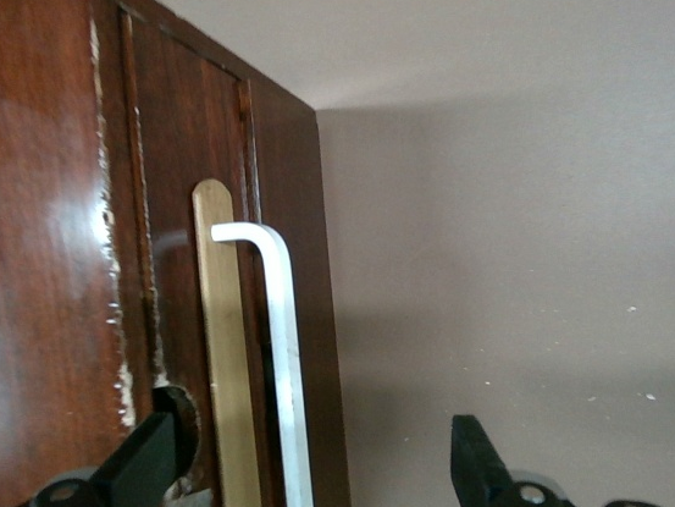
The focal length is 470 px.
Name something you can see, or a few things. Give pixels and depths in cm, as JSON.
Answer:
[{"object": "handle", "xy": [283, 365], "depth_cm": 19.8}]

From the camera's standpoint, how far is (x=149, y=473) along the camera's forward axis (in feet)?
0.443

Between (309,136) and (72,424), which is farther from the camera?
(309,136)

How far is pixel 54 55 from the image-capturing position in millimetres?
164

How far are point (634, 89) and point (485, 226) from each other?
0.121 metres

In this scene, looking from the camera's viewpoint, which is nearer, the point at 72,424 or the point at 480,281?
the point at 72,424

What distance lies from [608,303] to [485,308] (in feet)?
0.248

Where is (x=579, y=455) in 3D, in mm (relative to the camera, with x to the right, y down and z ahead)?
(159, 132, 304)

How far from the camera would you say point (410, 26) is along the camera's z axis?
33.3cm

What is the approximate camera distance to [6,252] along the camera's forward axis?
17.5 centimetres

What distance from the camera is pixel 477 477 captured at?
0.383 feet

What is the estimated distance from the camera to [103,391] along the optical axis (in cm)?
16.2

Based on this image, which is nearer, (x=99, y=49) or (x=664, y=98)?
(x=99, y=49)

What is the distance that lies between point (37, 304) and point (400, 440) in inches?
10.30

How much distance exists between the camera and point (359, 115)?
0.348m

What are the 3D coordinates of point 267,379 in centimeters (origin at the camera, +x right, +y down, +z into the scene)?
(-3.5, 6.4, 23.9)

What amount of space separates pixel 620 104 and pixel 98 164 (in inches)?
11.59

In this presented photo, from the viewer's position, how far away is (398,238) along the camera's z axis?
34.1 cm
